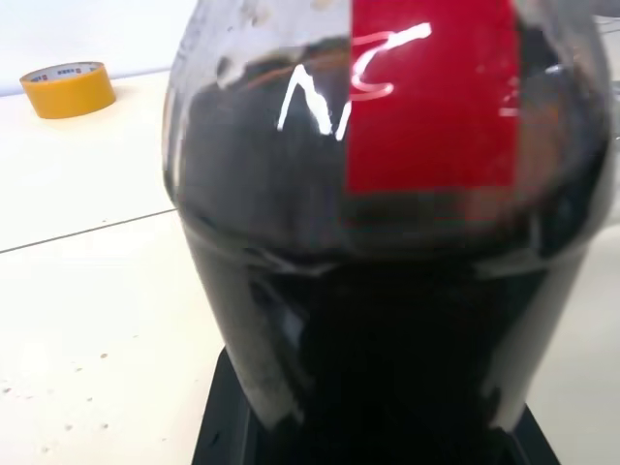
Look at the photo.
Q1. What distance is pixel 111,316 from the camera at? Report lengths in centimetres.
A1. Pixel 111,316 sits 18.5 centimeters from the camera.

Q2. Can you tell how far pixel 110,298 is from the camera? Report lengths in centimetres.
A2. From where the picture was taken, pixel 110,298 is about 19.4 centimeters away.

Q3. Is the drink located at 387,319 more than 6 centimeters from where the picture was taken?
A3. yep

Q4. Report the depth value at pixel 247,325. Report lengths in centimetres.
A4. The photo places pixel 247,325 at a depth of 11.3 centimeters.

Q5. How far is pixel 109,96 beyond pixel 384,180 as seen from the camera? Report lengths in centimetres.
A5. In this image, pixel 109,96 is behind pixel 384,180 by roughly 30.7 centimeters.

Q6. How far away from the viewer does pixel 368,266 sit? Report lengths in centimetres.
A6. The distance from the camera to pixel 368,266 is 10.9 centimeters.

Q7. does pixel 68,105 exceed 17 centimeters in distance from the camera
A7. yep

